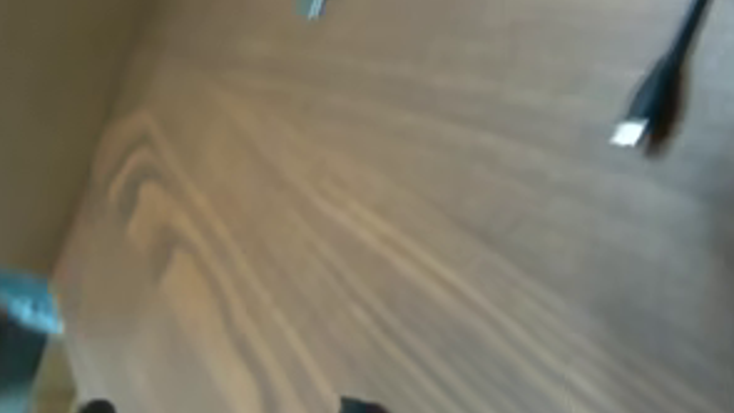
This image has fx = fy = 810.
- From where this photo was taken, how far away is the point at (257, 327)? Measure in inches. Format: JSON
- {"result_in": 17}
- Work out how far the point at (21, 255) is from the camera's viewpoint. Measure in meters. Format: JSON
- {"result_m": 0.85}
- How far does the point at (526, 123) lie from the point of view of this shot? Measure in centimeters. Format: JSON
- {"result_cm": 31}
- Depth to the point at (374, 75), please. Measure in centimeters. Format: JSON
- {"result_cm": 40}
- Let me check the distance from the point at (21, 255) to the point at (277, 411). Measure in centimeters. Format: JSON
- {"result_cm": 57}
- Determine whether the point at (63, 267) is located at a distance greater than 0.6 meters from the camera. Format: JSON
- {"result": true}
